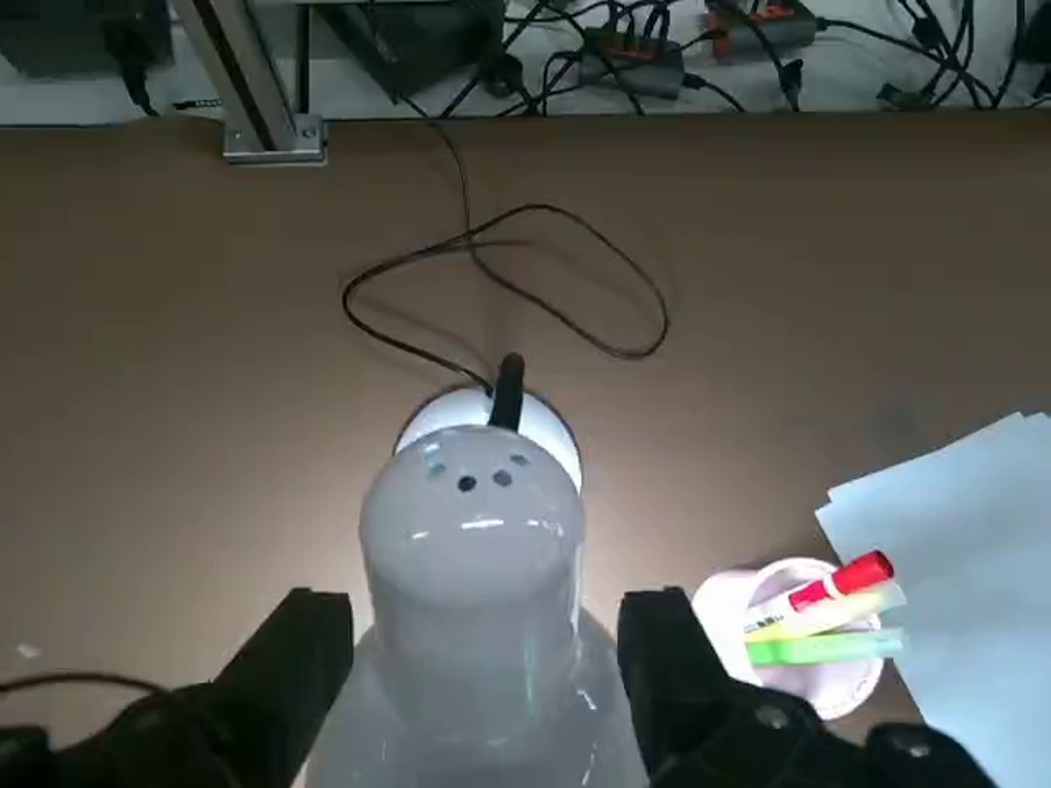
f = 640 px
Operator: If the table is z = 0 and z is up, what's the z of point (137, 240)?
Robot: Its height is 0.0 cm.
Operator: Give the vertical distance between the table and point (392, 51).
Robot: Its height is 5.5 cm.
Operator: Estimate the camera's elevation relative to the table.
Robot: It's 47.5 cm up.
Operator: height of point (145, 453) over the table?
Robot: It's 0.0 cm up.
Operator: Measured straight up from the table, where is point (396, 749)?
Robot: Its height is 30.0 cm.
